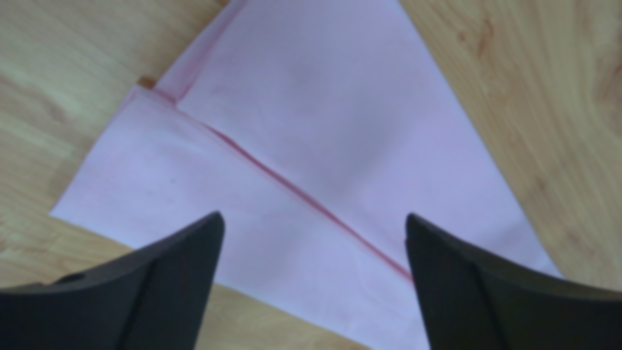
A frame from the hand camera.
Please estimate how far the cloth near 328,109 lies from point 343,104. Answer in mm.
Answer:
about 11 mm
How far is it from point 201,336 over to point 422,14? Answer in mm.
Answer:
about 306 mm
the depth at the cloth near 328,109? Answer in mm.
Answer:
about 210 mm
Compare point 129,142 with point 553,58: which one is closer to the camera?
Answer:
point 129,142
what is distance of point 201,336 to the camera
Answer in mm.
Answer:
about 276 mm
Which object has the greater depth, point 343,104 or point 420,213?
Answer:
point 420,213
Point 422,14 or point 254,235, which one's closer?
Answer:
point 422,14
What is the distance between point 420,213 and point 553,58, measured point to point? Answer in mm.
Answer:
about 163 mm
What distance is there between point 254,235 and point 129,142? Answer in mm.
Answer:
about 107 mm
